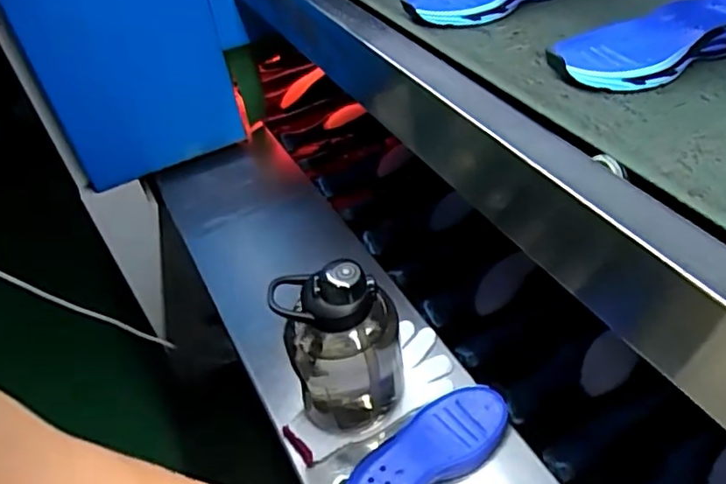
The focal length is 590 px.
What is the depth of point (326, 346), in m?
0.628
